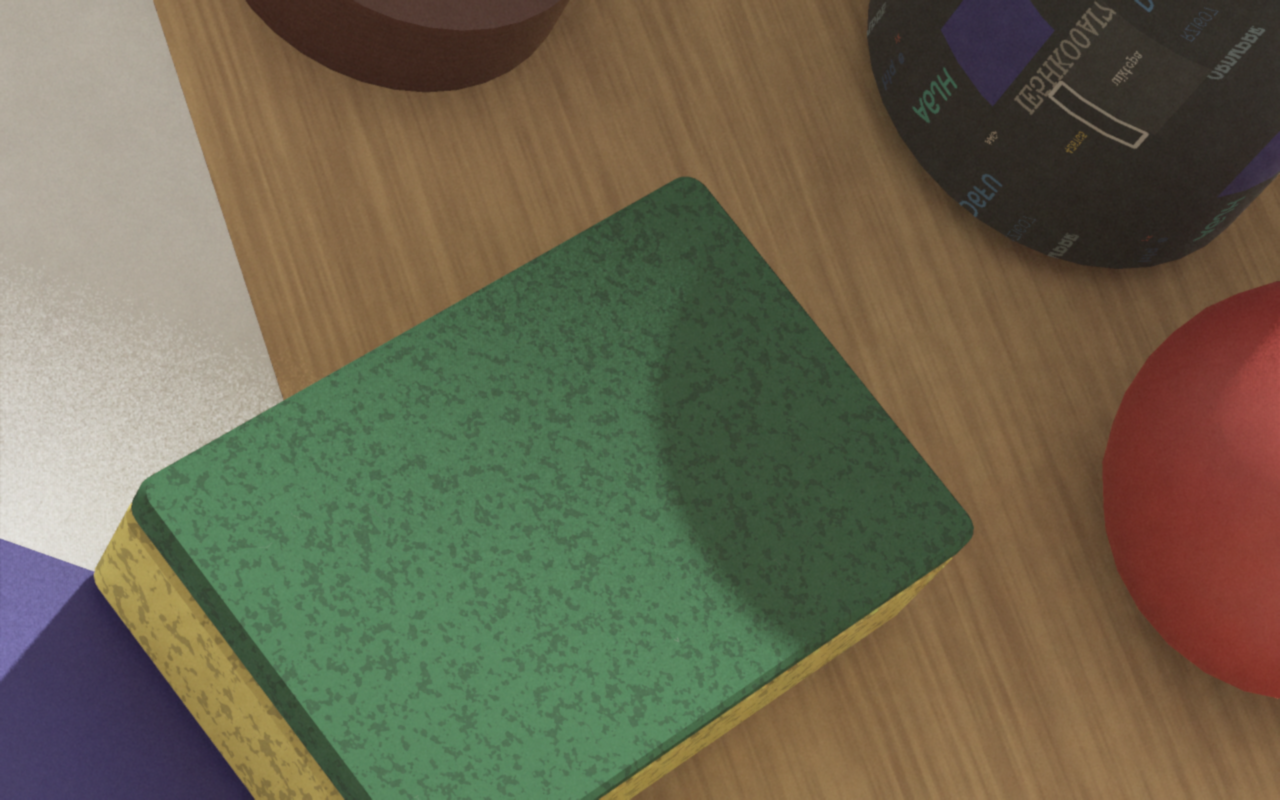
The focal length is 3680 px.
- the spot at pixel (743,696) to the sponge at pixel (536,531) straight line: 39 millimeters.
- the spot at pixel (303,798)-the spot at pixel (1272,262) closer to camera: The spot at pixel (303,798).
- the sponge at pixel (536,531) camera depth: 544 millimeters.
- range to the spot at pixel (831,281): 624 millimeters.
